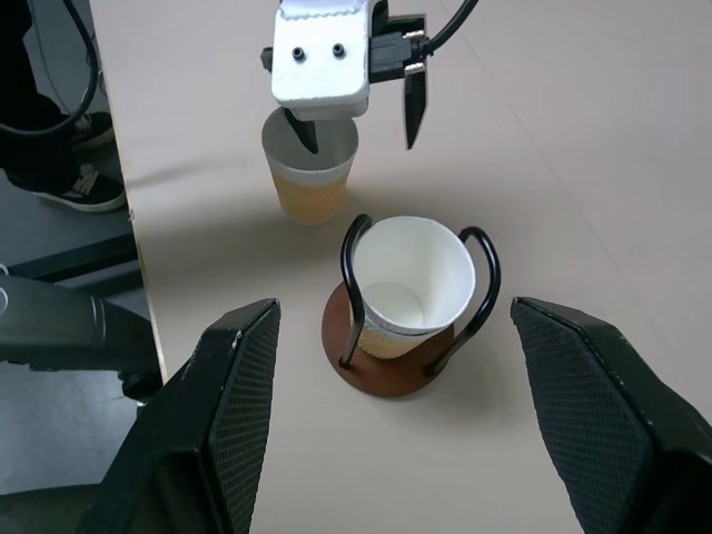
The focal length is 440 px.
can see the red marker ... nope
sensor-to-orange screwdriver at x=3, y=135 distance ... not in frame
measured distance the spot at pixel x=386, y=342 to the spot at pixel x=692, y=332 ... 0.28 metres
distance from the spot at pixel x=227, y=333 to the spot at pixel x=136, y=352 ... 0.58 metres
